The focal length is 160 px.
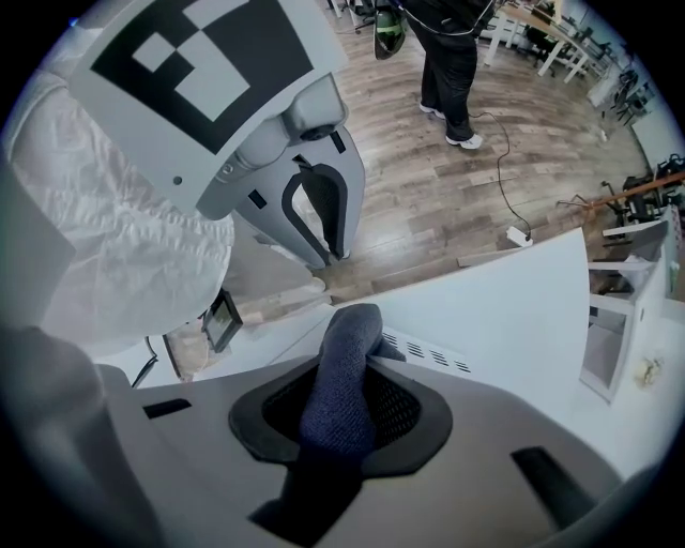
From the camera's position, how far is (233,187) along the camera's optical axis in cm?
7.3

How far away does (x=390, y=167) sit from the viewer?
955 millimetres

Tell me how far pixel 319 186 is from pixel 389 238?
959 millimetres

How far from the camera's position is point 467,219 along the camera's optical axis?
0.864 meters

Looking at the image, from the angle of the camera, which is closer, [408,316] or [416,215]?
[408,316]

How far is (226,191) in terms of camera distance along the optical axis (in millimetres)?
72

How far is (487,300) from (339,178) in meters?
0.319

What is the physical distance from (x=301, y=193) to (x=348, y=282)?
76.4 cm

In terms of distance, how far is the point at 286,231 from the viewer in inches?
4.36

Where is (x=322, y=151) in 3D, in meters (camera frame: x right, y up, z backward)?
(-0.014, 0.081, -0.087)

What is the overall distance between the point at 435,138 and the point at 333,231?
1354 mm

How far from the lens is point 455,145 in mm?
813

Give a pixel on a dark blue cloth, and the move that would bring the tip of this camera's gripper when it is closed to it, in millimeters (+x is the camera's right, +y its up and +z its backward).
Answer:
(338,412), offset (5, -2, 52)

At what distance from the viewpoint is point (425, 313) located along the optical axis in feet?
0.884

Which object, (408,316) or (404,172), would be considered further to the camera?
(404,172)

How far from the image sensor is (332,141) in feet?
0.283

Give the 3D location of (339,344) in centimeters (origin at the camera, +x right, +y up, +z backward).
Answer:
(-0.3, -4.2, -9.9)

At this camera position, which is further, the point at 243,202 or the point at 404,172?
the point at 404,172
